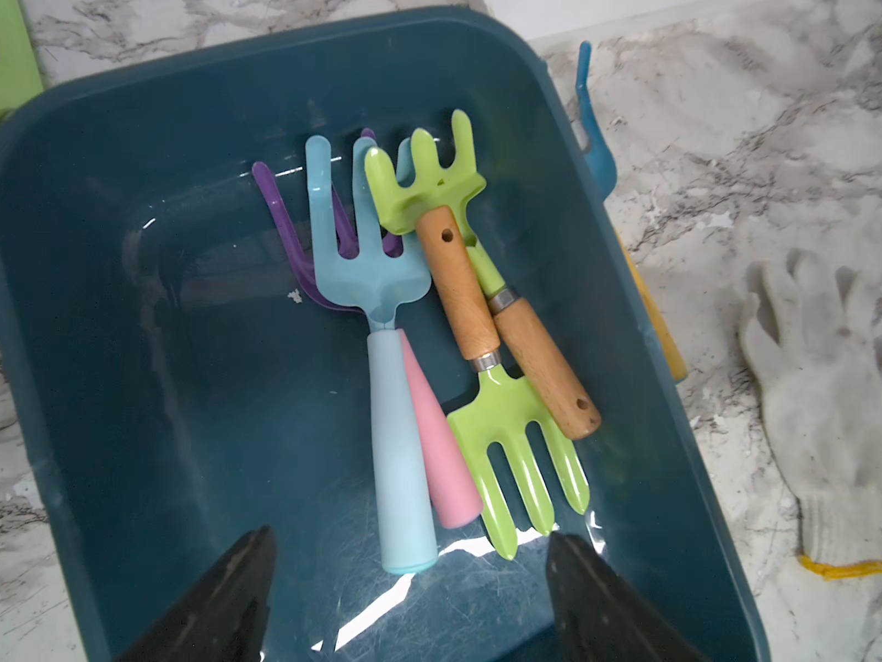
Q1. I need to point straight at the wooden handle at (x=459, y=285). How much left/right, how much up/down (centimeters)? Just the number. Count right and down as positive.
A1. 2.7, -2.1

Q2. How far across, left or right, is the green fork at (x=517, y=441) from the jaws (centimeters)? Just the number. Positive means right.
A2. 6.4

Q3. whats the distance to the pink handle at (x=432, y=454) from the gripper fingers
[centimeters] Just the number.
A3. 8.4

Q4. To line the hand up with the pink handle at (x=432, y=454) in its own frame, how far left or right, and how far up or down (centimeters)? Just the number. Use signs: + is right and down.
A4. 1.1, 4.0

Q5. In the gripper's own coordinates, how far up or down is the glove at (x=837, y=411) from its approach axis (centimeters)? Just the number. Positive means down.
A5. 7.9

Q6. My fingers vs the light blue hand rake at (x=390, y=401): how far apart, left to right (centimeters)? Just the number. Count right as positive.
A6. -0.9

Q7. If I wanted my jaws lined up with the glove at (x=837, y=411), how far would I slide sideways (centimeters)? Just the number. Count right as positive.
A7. 31.3

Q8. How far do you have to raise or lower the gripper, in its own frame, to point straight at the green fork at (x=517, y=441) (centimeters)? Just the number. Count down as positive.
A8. 6.3

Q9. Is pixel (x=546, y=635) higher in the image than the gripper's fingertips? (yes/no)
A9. No

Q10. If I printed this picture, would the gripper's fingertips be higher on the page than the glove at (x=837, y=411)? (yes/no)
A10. No

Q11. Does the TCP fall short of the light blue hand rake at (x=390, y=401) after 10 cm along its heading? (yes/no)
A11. No

